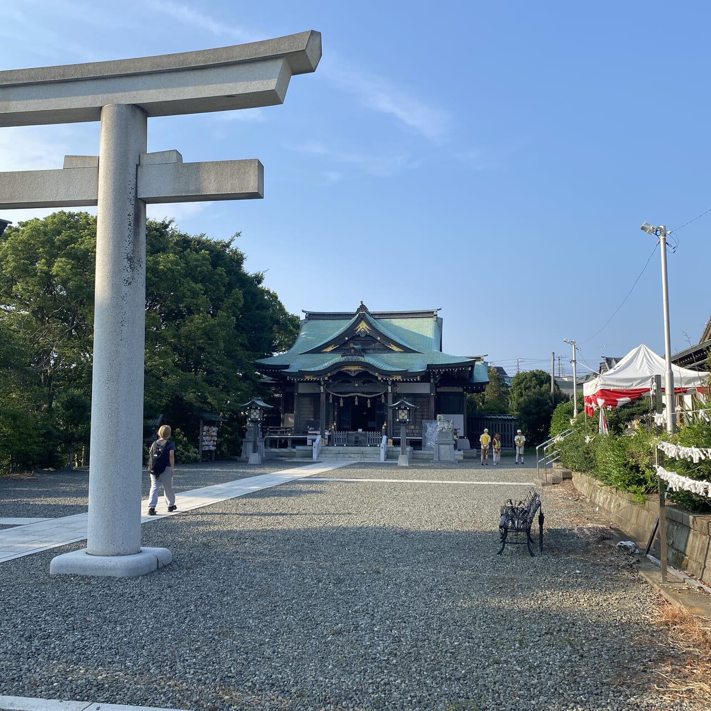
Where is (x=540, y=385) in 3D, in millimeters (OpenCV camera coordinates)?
(12874, 2071, 42312)

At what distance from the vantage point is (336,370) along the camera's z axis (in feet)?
94.6

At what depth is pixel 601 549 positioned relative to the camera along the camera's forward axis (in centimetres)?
774

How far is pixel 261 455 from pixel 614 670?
71.0 feet

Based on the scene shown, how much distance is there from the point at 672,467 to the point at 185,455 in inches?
751

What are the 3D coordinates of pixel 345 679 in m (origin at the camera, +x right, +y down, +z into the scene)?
(-0.06, 1.94, 3.64)

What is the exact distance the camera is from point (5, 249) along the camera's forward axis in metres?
20.1

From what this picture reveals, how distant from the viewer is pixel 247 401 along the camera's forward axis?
94.5ft

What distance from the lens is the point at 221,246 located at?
34.8 m

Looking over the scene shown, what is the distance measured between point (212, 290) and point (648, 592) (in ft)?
82.4

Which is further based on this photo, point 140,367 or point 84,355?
point 84,355

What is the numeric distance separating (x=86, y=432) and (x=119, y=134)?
47.0 ft

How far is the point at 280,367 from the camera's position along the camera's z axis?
3050 cm

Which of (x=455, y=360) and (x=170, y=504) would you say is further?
(x=455, y=360)

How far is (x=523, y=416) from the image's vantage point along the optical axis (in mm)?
39125

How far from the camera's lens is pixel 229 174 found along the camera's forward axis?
6.27 meters

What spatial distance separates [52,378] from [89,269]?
12.7 ft

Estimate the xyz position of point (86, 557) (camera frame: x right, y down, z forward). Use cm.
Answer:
(-267, 200, 601)

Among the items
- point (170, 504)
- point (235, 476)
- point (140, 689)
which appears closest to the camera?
point (140, 689)

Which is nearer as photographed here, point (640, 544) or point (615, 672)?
point (615, 672)

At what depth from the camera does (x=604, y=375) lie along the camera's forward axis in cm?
1499

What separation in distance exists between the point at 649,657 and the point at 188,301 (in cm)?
2212

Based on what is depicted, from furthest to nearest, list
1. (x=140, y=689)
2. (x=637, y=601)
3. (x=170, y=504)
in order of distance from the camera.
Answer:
1. (x=170, y=504)
2. (x=637, y=601)
3. (x=140, y=689)
